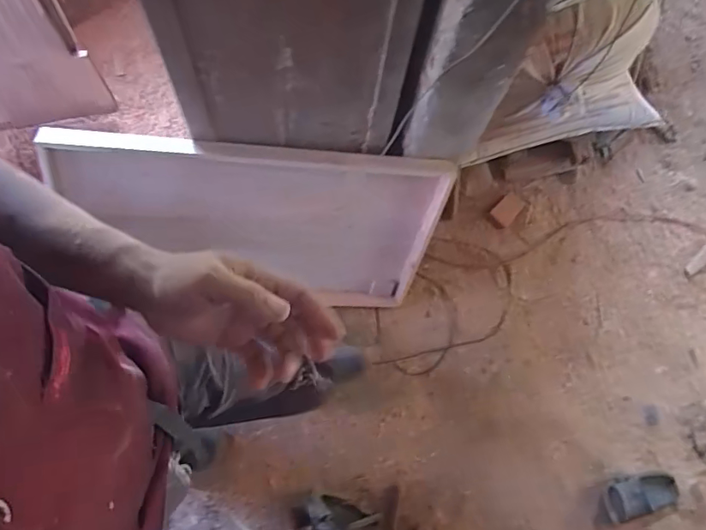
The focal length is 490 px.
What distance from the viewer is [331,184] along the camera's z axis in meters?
1.211

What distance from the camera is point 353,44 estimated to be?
34.73 inches

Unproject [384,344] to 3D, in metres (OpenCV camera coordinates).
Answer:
(0.092, 0.247, 1.530)

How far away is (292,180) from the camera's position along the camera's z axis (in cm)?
117.8

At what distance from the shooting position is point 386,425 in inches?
57.06

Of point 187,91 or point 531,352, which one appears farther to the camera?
point 531,352

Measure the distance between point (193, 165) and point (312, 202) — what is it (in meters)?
0.311

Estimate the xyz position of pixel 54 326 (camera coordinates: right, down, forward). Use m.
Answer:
(-0.181, 0.037, 0.281)

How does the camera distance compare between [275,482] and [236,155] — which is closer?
[236,155]

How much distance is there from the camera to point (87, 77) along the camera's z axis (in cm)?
144.7

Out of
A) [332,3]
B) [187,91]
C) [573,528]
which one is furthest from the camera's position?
[573,528]

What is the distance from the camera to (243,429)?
1340mm

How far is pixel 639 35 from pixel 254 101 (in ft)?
2.898

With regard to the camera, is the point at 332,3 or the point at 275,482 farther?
the point at 275,482

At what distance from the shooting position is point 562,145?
69.30 inches

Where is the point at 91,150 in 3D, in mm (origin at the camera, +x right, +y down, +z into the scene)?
(-561, -244, 1008)

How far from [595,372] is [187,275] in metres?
1.640

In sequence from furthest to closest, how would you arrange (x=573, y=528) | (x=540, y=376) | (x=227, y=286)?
(x=540, y=376)
(x=573, y=528)
(x=227, y=286)

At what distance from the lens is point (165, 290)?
0.346 m

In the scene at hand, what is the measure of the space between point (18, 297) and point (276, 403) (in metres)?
0.738

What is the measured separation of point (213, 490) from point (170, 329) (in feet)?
3.590

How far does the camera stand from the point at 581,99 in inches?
47.10

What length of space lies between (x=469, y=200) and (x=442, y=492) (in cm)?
95.1
